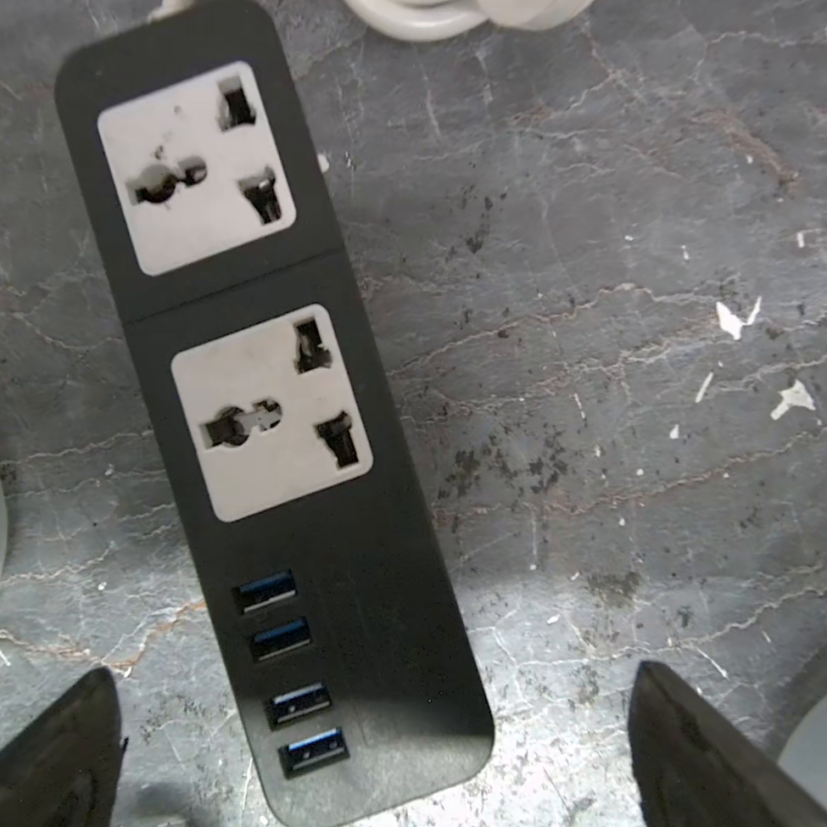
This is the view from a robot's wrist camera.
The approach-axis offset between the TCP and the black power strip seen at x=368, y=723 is 1.0 cm.
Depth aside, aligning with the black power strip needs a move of 0.1 cm to the left and 1.8 cm down.
